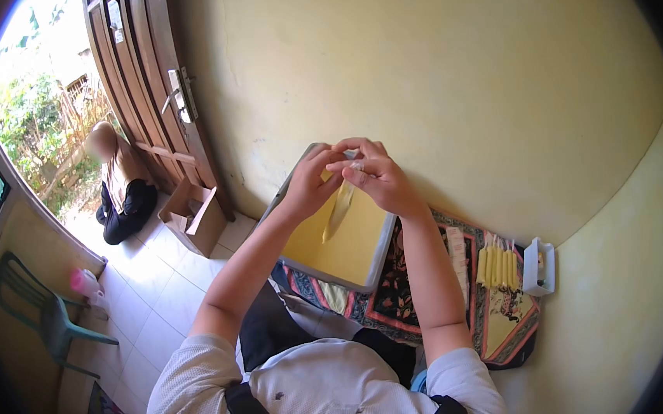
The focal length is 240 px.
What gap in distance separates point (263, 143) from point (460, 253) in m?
0.841

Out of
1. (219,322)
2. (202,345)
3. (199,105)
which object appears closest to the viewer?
(202,345)

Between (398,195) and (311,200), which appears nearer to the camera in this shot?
(398,195)

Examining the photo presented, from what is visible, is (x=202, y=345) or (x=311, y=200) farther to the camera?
(x=311, y=200)

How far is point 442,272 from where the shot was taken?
363mm

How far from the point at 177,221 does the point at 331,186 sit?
1.027m

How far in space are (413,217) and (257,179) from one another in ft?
3.036

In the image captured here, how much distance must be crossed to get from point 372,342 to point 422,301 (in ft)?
2.070

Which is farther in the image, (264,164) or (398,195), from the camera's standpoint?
(264,164)

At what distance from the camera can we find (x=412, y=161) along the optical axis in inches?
27.03

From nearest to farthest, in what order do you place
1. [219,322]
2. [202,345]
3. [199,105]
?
[202,345] < [219,322] < [199,105]

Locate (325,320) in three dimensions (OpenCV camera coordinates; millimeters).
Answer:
(-36, 649, 1265)

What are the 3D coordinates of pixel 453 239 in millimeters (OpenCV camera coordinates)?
(398, 109, 703)

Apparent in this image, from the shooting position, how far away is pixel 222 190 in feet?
4.339

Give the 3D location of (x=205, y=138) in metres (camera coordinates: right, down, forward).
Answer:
(-0.637, -0.343, 1.048)

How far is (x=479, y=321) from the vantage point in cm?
56.6

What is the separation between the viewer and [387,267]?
660 millimetres

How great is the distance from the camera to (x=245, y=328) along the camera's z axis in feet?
2.029

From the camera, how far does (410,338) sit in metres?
0.548

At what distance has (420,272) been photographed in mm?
388

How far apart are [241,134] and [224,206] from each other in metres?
0.614

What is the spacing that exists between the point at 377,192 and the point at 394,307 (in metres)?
0.396

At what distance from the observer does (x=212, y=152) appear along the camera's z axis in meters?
1.115
